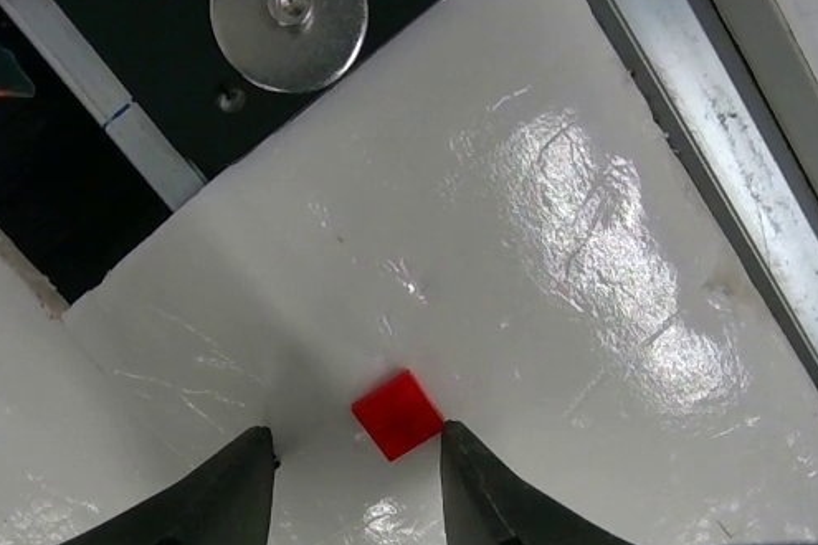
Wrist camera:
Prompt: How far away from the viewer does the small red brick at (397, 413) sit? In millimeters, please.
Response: roughly 152mm

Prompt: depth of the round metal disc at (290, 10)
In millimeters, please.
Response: roughly 124mm

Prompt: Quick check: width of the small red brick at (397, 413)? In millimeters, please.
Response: roughly 16mm

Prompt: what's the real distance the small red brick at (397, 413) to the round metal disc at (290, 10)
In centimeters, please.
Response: roughly 8.7cm

